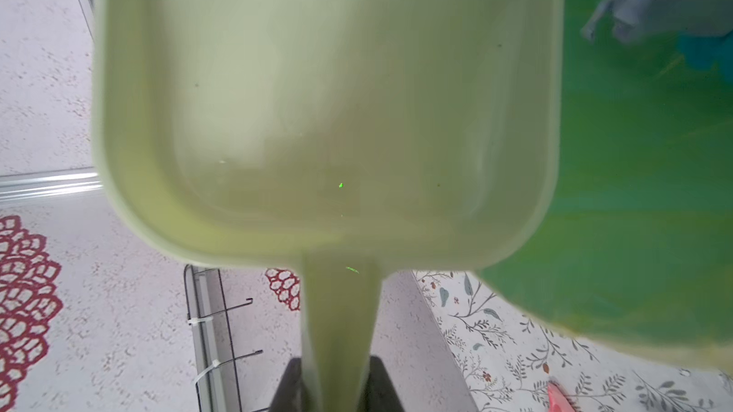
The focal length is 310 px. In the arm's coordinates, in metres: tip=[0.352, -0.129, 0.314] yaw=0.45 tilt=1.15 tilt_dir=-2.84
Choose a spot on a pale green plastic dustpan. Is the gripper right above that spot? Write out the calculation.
Pale green plastic dustpan: at (325, 70)
Going straight down, the gripper lands at: (727, 212)
Offset right in the picture ≈ -0.019 m
Offset up in the picture ≈ 0.083 m
Picture right, in the arm's axes = (cos(yaw), sin(yaw)) = (cos(0.45), sin(0.45)) = (0.900, 0.435)
Picture up, in the arm's axes = (-sin(yaw), cos(yaw)) = (-0.435, 0.900)
Move = offset right × picture right + offset up × picture up = -0.019 × (0.900, 0.435) + 0.083 × (-0.435, 0.900) = (-0.053, 0.066) m
Goal = tip + move = (0.352, -0.129) + (-0.053, 0.066) = (0.299, -0.063) m
Distance to move = √((-0.053)² + 0.066²) = 0.085 m
Lined up (within 0.02 m)? 0.085 ≥ 0.02, so no
